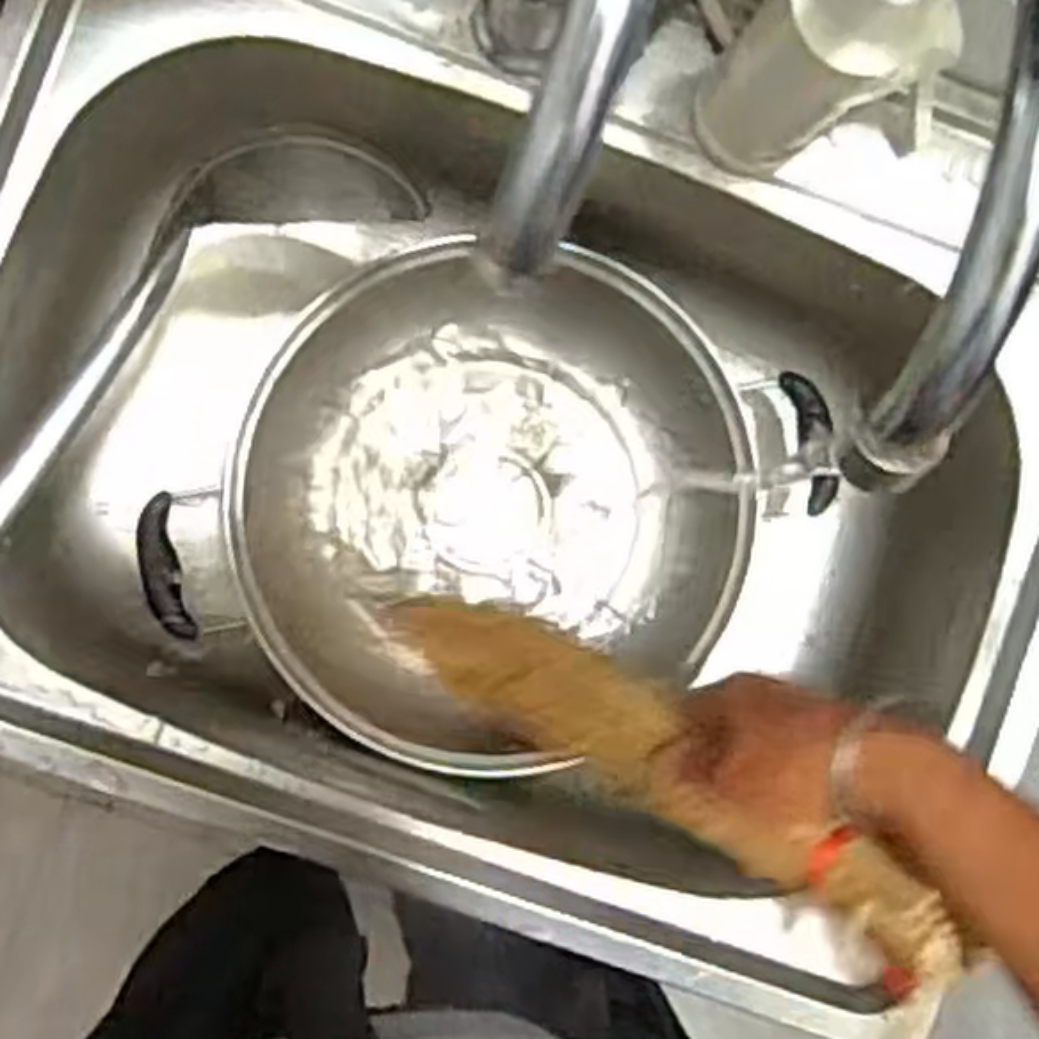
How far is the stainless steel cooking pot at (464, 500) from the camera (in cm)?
68.7
